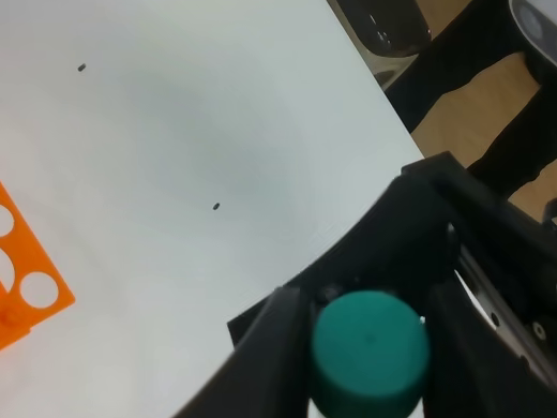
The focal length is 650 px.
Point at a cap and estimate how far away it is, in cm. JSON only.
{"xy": [371, 353], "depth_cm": 10.2}
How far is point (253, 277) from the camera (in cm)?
41.9
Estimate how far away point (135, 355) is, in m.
0.346
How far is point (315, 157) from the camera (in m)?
0.507
